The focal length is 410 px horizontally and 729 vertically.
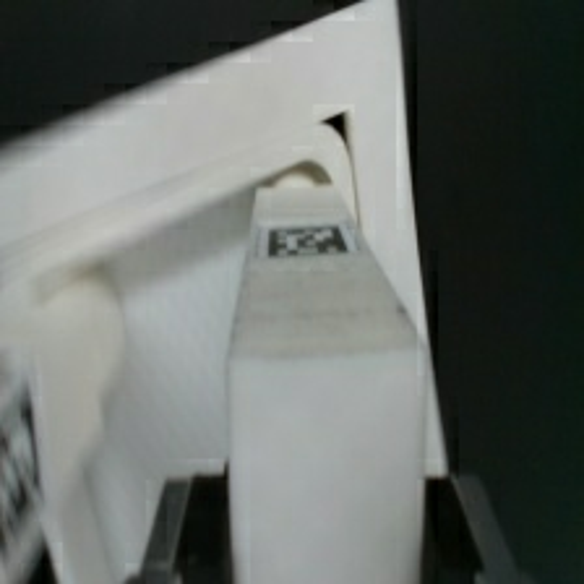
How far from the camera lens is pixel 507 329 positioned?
19.5 cm

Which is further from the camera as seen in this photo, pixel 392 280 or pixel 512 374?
pixel 512 374

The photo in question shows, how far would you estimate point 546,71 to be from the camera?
18.1cm

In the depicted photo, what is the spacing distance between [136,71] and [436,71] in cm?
13.4

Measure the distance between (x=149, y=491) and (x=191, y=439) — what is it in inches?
1.08

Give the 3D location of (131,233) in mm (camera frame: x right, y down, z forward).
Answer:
(-67, -12, 168)

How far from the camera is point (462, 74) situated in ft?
0.597

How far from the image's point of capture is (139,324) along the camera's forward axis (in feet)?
0.651

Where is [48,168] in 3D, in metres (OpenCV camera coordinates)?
(-0.100, -0.027, 0.166)

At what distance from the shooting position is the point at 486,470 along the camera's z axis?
204mm

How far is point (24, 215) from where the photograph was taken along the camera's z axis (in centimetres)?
16.8

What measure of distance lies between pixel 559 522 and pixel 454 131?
0.123 metres

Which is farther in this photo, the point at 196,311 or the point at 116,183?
the point at 196,311

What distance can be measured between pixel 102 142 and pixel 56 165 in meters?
0.020

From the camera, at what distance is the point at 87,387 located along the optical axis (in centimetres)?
17.1

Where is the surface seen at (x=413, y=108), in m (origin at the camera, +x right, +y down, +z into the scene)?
(0.052, -0.045, 0.184)

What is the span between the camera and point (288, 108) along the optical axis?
0.523ft

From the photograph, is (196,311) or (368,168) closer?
(368,168)

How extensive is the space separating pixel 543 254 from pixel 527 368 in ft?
0.103

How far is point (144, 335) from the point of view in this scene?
0.653 feet
